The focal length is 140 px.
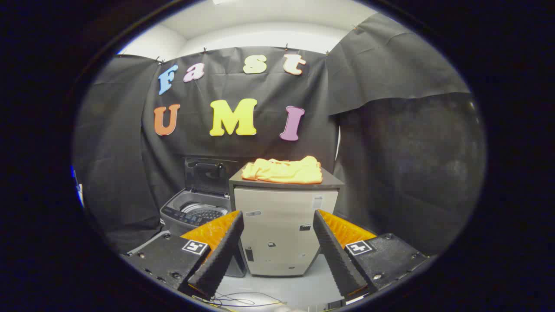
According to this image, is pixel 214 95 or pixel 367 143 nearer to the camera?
pixel 367 143

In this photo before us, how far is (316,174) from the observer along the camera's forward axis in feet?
1.470

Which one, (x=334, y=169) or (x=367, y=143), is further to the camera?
(x=334, y=169)

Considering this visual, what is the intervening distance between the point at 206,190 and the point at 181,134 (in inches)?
24.22

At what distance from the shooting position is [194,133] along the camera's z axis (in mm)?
937

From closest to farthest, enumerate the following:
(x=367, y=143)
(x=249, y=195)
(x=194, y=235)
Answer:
(x=194, y=235)
(x=249, y=195)
(x=367, y=143)

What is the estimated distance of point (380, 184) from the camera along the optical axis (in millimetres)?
561

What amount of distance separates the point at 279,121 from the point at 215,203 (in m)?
0.758

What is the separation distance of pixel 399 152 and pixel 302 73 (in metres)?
0.957

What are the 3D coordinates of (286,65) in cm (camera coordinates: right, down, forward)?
(4.0, -85.2, 88.3)

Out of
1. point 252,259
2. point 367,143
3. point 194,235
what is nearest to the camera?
point 194,235

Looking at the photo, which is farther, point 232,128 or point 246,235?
point 232,128

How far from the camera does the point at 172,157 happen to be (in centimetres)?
94.4

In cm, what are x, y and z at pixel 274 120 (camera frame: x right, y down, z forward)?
(-4.9, -30.9, 97.9)

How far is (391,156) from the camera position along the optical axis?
489 millimetres

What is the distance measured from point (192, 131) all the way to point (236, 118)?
389 mm

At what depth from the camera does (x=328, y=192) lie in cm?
41.8

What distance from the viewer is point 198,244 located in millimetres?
63

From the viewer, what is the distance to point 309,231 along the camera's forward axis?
17.28 inches

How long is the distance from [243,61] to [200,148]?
2.957 ft

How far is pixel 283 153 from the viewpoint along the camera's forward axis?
103.6 cm

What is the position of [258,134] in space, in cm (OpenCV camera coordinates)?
(-16.8, -19.4, 98.9)

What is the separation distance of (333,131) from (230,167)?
0.831m
